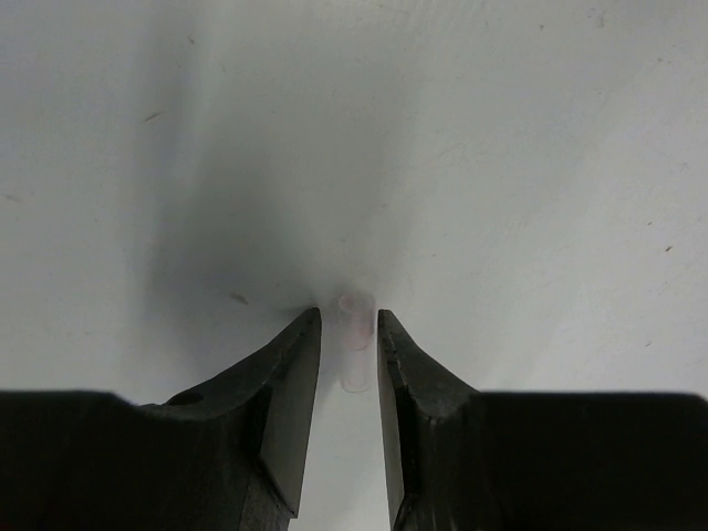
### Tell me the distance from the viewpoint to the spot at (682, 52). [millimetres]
135

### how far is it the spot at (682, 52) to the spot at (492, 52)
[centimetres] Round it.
7

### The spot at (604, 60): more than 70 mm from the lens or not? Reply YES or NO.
YES

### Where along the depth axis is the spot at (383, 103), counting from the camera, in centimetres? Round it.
12

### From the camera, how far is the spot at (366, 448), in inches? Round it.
8

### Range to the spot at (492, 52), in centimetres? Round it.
12

